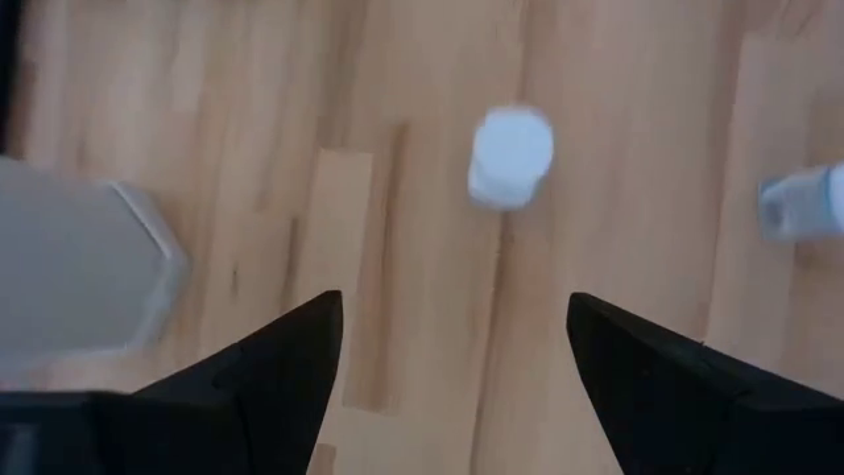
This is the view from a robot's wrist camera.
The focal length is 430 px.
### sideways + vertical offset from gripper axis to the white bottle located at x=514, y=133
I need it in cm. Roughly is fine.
3 cm right and 3 cm up

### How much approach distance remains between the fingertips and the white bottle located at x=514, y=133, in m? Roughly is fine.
0.12 m

